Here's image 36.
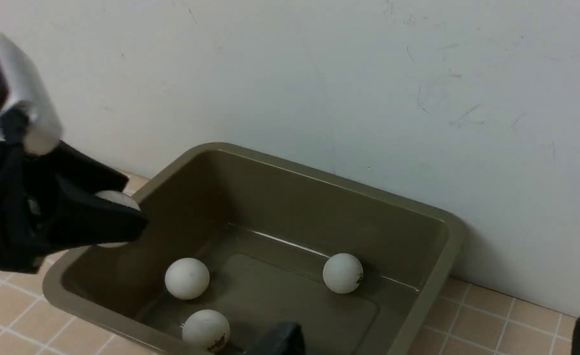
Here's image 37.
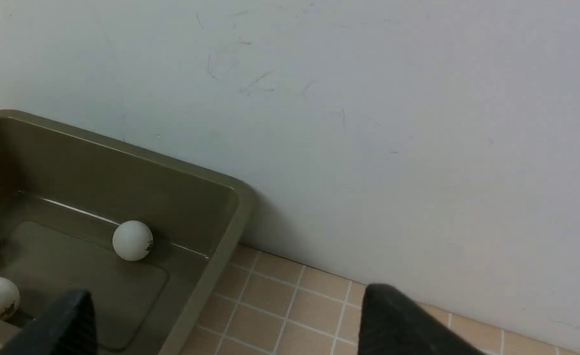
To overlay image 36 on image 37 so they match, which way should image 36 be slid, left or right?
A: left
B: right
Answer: A: left
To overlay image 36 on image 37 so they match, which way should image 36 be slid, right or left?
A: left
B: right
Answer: A: left
